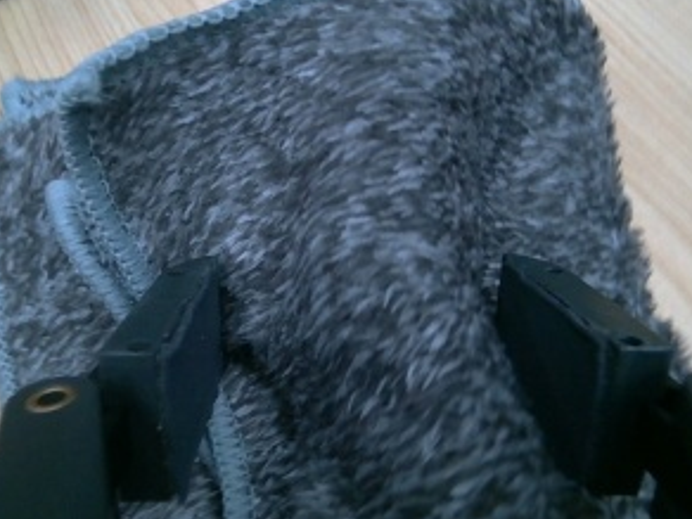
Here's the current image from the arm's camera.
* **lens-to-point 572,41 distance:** 128 mm.
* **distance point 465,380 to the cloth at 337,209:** 36 mm.
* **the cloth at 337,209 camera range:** 92 mm.
